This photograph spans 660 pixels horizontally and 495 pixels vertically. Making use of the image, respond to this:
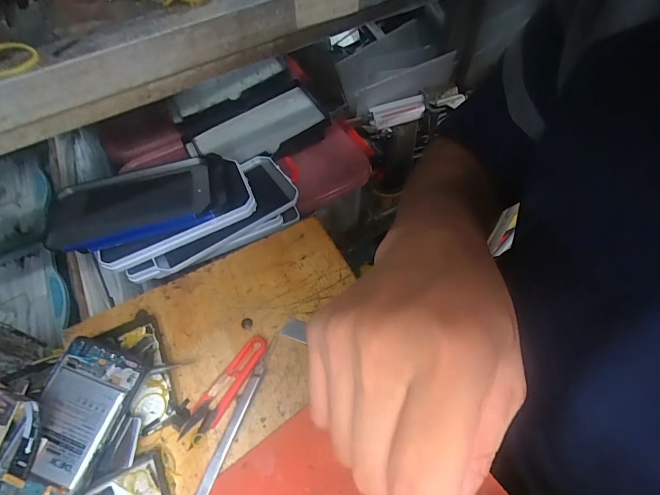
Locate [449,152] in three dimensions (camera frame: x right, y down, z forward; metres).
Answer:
(0.105, -0.084, 0.332)

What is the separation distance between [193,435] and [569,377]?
0.294 m

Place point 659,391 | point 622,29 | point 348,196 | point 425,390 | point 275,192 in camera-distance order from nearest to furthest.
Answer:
point 425,390 < point 622,29 < point 659,391 < point 275,192 < point 348,196

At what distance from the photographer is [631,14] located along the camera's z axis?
0.192m

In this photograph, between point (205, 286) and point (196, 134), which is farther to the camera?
point (196, 134)

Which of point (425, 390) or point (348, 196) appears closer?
point (425, 390)

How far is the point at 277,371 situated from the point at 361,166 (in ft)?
0.912

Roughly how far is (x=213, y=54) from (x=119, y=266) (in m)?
0.254

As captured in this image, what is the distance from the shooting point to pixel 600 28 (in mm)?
205

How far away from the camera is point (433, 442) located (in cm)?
12.0

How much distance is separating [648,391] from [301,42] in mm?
318

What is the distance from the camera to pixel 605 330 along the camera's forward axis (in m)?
0.236

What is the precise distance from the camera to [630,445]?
0.249 m

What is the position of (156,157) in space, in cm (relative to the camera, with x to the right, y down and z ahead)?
(-23.5, -12.2, 51.0)

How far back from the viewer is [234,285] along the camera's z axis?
0.384 m

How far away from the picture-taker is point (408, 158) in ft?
1.959

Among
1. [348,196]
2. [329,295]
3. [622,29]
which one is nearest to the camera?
[622,29]

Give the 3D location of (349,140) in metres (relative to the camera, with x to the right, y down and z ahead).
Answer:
(0.026, -0.145, 0.508)

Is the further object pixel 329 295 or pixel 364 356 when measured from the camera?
pixel 329 295

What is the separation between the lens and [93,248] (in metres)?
0.389

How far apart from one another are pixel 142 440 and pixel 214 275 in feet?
0.516

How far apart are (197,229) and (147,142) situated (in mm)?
200

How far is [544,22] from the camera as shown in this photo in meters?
0.253
